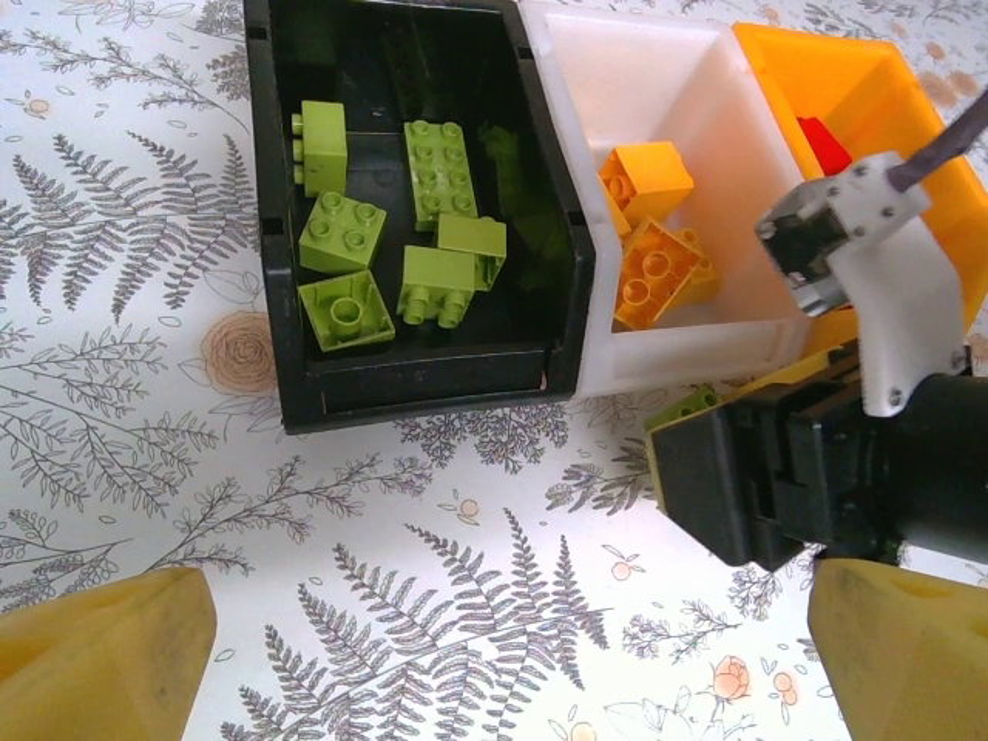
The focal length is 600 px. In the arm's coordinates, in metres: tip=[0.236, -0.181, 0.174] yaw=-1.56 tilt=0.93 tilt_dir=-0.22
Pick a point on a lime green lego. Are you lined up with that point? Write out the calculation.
Lime green lego: at (345, 307)
Spot straight below the gripper: (391, 631)
Gap right in the image: about -0.032 m
Gap up in the image: about 0.127 m
Image right, in the arm's axes = (cos(yaw), sin(yaw)) = (cos(-1.56), sin(-1.56)) = (0.011, -1.000)
Image up, in the arm's axes = (-sin(yaw), cos(yaw)) = (1.000, 0.011)
Move = gap right * image right + gap up * image up = -0.032 * (0.011, -1.000) + 0.127 * (1.000, 0.011) = (0.127, 0.033) m
Goal = tip + move = (0.236, -0.181) + (0.127, 0.033) = (0.363, -0.148) m
Distance to move = sqrt(0.127^2 + 0.033^2) = 0.131 m
Lined up (within 0.02 m)? 0.131 >= 0.02, so no
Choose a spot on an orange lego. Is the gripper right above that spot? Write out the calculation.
Orange lego: at (646, 178)
Spot straight below the gripper: (391, 631)
Gap right in the image: about 0.113 m
Gap up in the image: about 0.220 m
Image right, in the arm's axes = (cos(yaw), sin(yaw)) = (cos(-1.56), sin(-1.56)) = (0.011, -1.000)
Image up, in the arm's axes = (-sin(yaw), cos(yaw)) = (1.000, 0.011)
Move = gap right * image right + gap up * image up = 0.113 * (0.011, -1.000) + 0.220 * (1.000, 0.011) = (0.221, -0.111) m
Goal = tip + move = (0.236, -0.181) + (0.221, -0.111) = (0.457, -0.292) m
Distance to move = sqrt(0.221^2 + (-0.111)^2) = 0.247 m
Lined up (within 0.02 m)? 0.247 >= 0.02, so no
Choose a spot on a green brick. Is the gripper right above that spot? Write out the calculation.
Green brick: at (341, 235)
Spot straight below the gripper: (391, 631)
Gap right in the image: about -0.036 m
Gap up in the image: about 0.162 m
Image right, in the arm's axes = (cos(yaw), sin(yaw)) = (cos(-1.56), sin(-1.56)) = (0.011, -1.000)
Image up, in the arm's axes = (-sin(yaw), cos(yaw)) = (1.000, 0.011)
Move = gap right * image right + gap up * image up = -0.036 * (0.011, -1.000) + 0.162 * (1.000, 0.011) = (0.162, 0.038) m
Goal = tip + move = (0.236, -0.181) + (0.162, 0.038) = (0.398, -0.143) m
Distance to move = sqrt(0.162^2 + 0.038^2) = 0.166 m
Lined up (within 0.02 m)? 0.166 >= 0.02, so no
